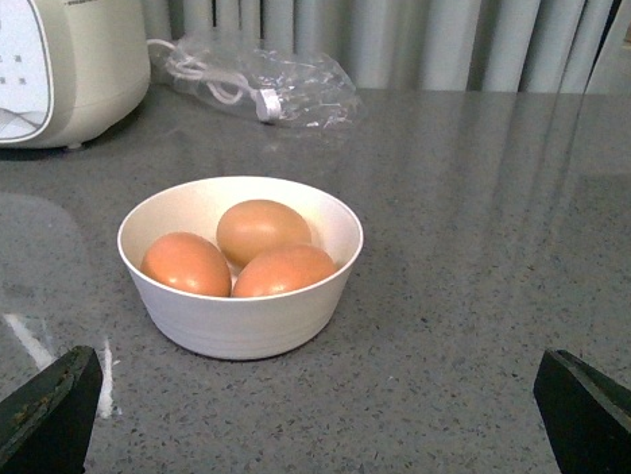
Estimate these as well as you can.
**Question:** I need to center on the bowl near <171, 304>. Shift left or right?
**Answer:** left

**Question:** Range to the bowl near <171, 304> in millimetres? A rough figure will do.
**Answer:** about 227 mm

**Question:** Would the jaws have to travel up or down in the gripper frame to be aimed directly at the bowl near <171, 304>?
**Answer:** down

